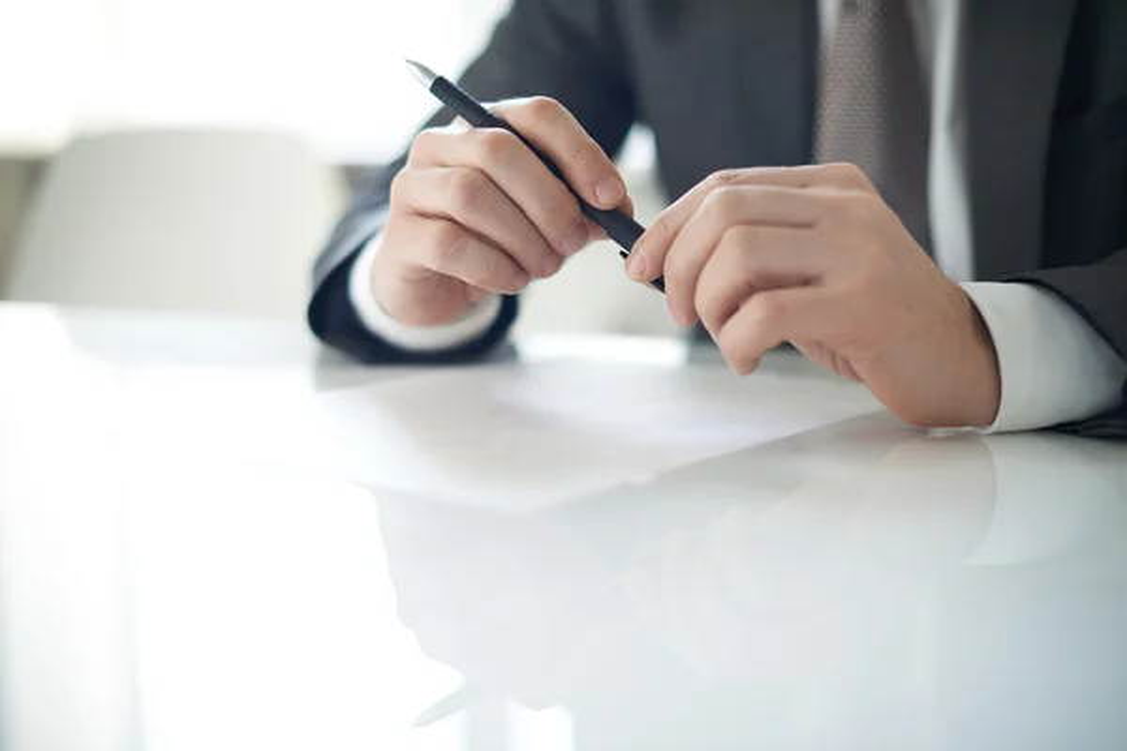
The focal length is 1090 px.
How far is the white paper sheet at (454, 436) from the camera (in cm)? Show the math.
Opposite edges: (138, 427), (877, 408)
Actual size ~ 33.2 cm
Size in the image = sqrt((877 - 138)**2 + (427 - 408)**2) = 739 px
Depth = focal length * actual size / size in the image = 1090 * 33.2 / 739 = 49.0 cm
